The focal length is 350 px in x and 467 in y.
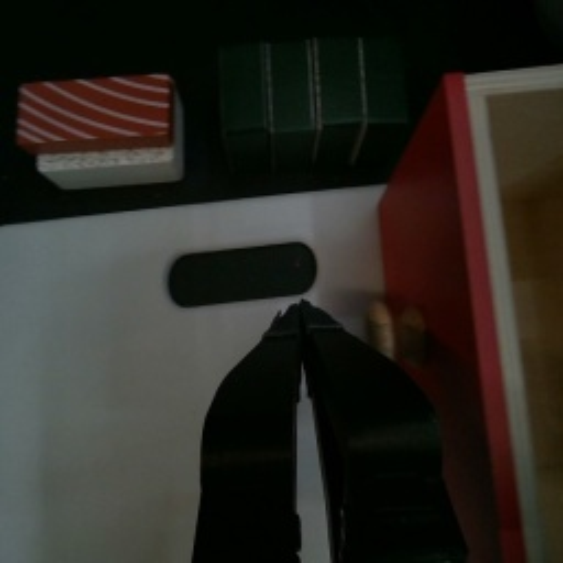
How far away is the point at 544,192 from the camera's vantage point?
0.18 metres

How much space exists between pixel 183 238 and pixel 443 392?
143 mm

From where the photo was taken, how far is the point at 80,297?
0.19 meters

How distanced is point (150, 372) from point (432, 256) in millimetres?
147

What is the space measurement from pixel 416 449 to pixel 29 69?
10.32 inches

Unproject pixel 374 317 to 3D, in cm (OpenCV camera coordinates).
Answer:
(4.1, 1.2, 15.0)

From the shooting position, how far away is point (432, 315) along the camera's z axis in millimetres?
134

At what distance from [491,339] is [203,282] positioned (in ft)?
0.46

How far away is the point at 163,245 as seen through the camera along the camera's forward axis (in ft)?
0.64

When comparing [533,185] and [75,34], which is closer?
[533,185]

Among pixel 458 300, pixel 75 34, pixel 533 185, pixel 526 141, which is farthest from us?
pixel 75 34

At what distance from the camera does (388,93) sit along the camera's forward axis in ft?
0.58

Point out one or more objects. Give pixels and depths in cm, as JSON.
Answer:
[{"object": "red-striped toy", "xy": [97, 122], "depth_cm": 17.5}, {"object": "dark green sushi roll", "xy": [306, 100], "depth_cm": 17.6}]

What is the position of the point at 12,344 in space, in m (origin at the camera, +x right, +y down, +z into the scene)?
(-0.148, 0.026, 0.187)

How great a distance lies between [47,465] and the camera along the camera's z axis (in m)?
0.18

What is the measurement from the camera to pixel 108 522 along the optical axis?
176mm

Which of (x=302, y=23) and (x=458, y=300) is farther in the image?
(x=302, y=23)

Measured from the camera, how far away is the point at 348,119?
6.87 inches
